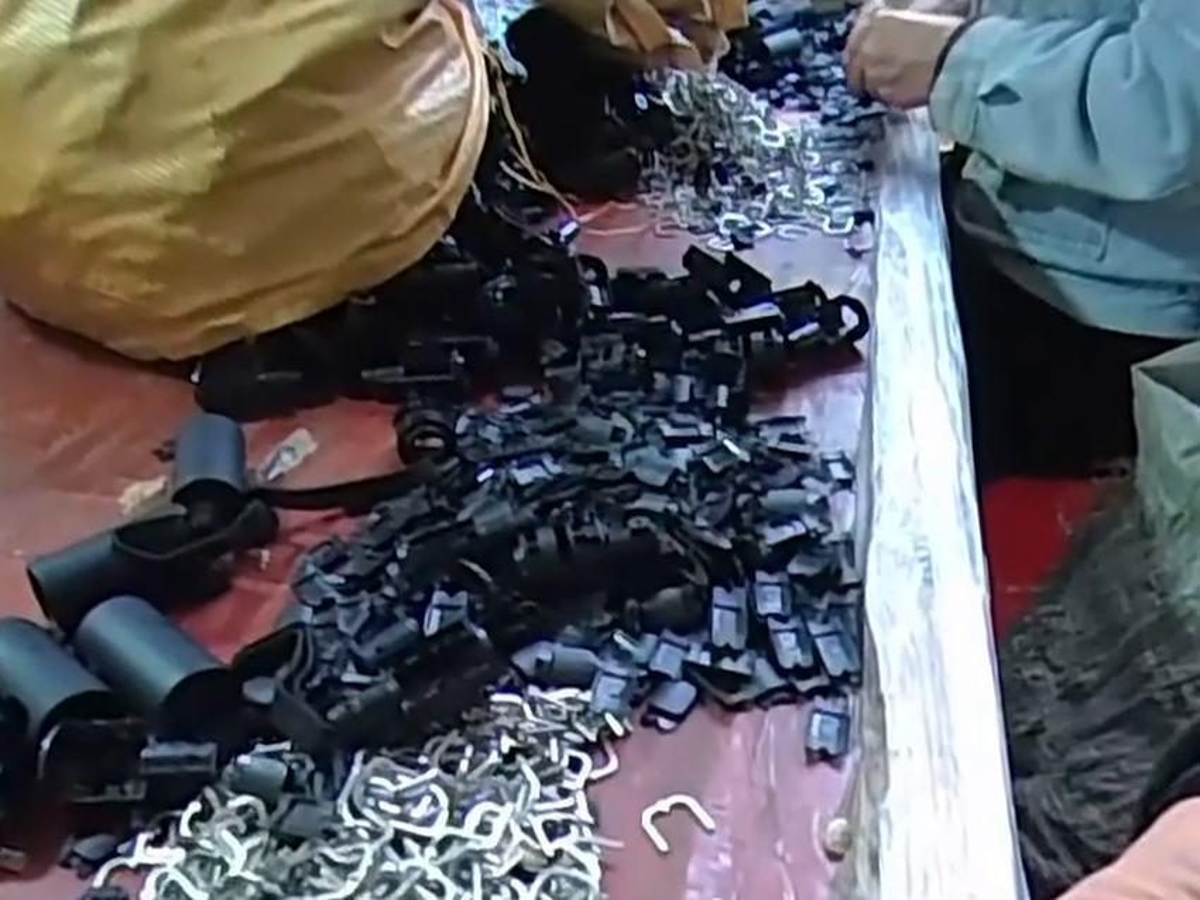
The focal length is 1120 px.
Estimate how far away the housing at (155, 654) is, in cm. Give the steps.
Opposite edges: (87, 612), (216, 718)
Physical size ≈ 5.8 cm
Size in pixels = √((216 − 87)² + (718 − 612)²) = 167 px
Distance from the camera = focal length × physical size ÷ size in pixels = 1120 × 5.8 ÷ 167 = 38.9 cm
